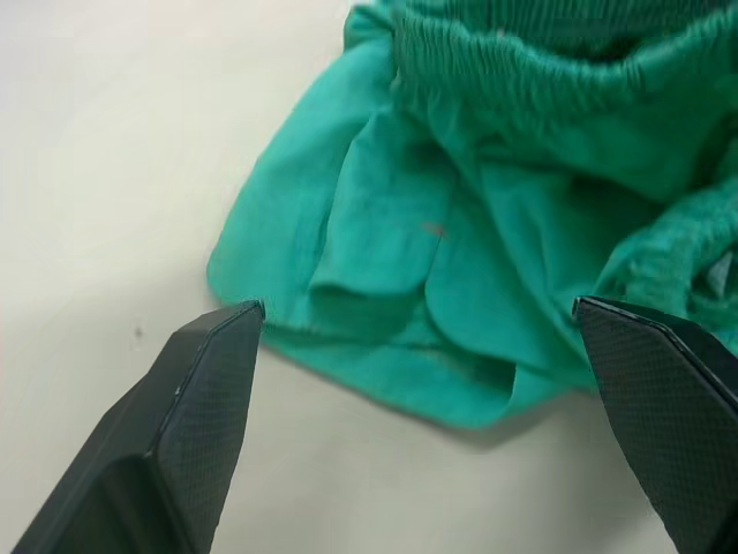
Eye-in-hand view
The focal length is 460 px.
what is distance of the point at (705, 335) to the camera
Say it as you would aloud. Seventy millimetres
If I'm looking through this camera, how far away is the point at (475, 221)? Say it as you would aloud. One hundred fifty-three millimetres
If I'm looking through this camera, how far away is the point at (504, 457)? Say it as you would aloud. One hundred forty-three millimetres
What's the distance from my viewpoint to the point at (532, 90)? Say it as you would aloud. One hundred seventeen millimetres
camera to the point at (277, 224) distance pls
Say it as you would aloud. One hundred sixty-six millimetres
